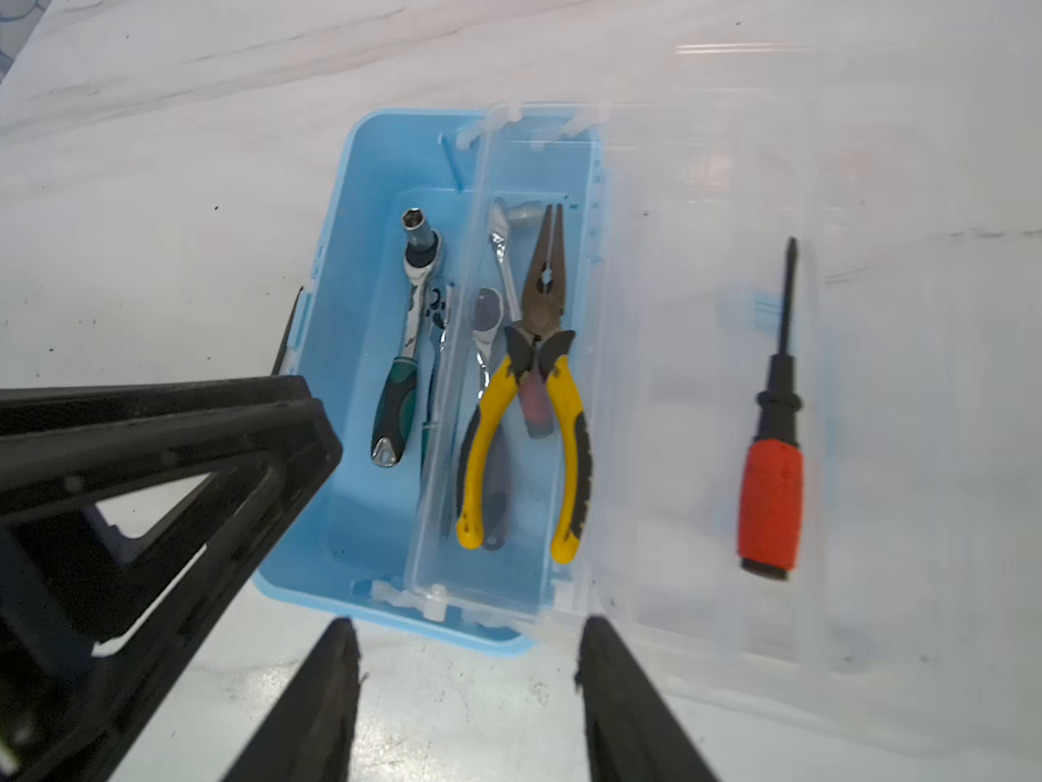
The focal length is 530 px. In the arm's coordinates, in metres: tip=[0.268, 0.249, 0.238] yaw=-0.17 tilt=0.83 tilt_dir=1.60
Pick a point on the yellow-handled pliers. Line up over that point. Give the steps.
Yellow-handled pliers: pixel (535, 339)
Going straight down, the gripper lands at: (546, 582)
Gap right in the image ≈ 0.006 m (measured in the arm's xy plane; from this camera angle, the point appears left of the landing spot)
Gap up in the image ≈ 0.106 m
Image right, in the arm's axes = (cos(yaw), sin(yaw)) = (cos(-0.17), sin(-0.17)) = (0.986, -0.169)
Image up, in the arm's axes = (-sin(yaw), cos(yaw)) = (0.169, 0.986)
Move = gap right · image right + gap up · image up = 0.006 · (0.986, -0.169) + 0.106 · (0.169, 0.986) = (0.024, 0.104) m
Target = tip + move = (0.268, 0.249) + (0.024, 0.104) = (0.292, 0.353) m
Distance to move = √(0.024² + 0.104²) = 0.107 m
Lined up to begin with (within 0.02 m)? 0.107 ≥ 0.02, so no
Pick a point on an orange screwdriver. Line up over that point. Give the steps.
Orange screwdriver: pixel (773, 462)
Going straight down, the gripper lands at: (546, 582)
Gap right in the image ≈ 0.089 m
Gap up in the image ≈ 0.043 m
Image right, in the arm's axes = (cos(yaw), sin(yaw)) = (cos(-0.17), sin(-0.17)) = (0.986, -0.169)
Image up, in the arm's axes = (-sin(yaw), cos(yaw)) = (0.169, 0.986)
Move = gap right · image right + gap up · image up = 0.089 · (0.986, -0.169) + 0.043 · (0.169, 0.986) = (0.095, 0.027) m
Target = tip + move = (0.268, 0.249) + (0.095, 0.027) = (0.363, 0.276) m
Distance to move = √(0.095² + 0.027²) = 0.099 m
Lined up to begin with (within 0.02 m)? 0.099 ≥ 0.02, so no
